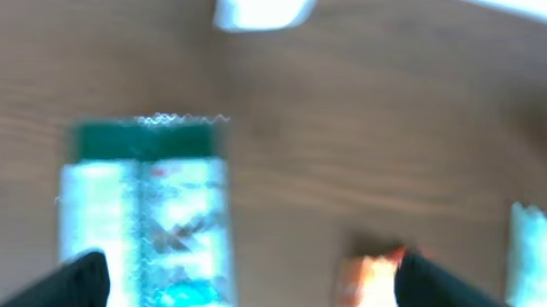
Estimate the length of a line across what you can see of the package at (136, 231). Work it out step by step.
True size: about 15.2 cm
Endpoints: (61, 236), (229, 227)
Size in pixels = sqrt((229 - 61)^2 + (236 - 227)^2) = 168 px
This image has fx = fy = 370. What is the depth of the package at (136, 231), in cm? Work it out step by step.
Distance = focal length * true size / size in pixels = 370 * 15.2 / 168 = 33.5 cm
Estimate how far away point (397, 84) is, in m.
0.496
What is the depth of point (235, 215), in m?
0.376
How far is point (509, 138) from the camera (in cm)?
53.5
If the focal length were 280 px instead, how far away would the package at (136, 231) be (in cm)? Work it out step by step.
Distance = focal length * true size / size in pixels = 280 * 15.2 / 168 = 25.3 cm
